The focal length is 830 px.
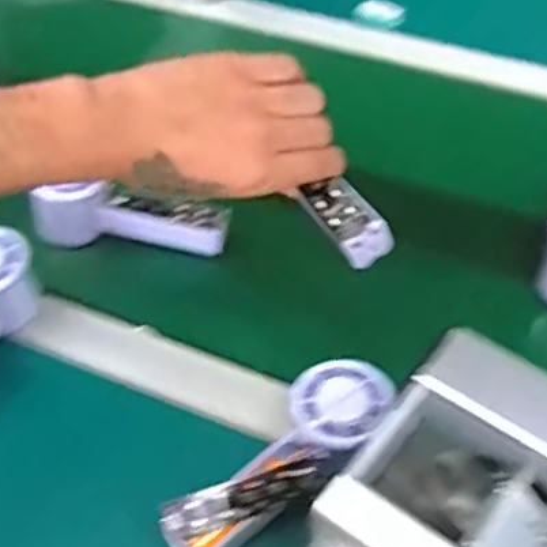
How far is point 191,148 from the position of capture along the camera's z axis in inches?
17.40

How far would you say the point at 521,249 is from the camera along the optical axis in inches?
25.25

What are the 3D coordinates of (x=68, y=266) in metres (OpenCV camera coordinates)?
(-0.163, -0.006, 0.647)

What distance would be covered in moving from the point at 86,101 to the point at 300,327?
11.57 inches

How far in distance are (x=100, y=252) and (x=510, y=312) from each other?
325 mm

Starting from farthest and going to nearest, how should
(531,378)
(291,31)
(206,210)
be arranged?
(291,31)
(206,210)
(531,378)

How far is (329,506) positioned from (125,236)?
346 mm

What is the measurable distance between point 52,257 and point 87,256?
2.9 centimetres

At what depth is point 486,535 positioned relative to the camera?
0.36 m

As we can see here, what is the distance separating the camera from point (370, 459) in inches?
14.51

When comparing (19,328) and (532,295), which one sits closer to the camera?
(19,328)

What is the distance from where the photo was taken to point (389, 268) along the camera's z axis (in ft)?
2.10

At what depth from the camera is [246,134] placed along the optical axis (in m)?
0.45

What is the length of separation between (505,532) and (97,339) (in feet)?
1.07

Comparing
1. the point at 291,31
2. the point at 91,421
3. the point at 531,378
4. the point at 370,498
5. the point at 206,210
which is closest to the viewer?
the point at 370,498

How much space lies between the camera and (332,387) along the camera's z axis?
1.601ft

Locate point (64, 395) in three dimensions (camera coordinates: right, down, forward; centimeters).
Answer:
(-14.3, 8.3, 55.8)

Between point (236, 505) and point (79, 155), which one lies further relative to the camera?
point (236, 505)

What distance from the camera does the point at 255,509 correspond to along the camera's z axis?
1.509ft

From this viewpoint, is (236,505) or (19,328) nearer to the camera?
(236,505)

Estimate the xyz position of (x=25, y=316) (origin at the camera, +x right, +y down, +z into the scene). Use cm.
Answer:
(-17.6, 3.0, 57.6)

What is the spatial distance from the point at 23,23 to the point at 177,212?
1.679 ft

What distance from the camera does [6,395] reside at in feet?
1.81
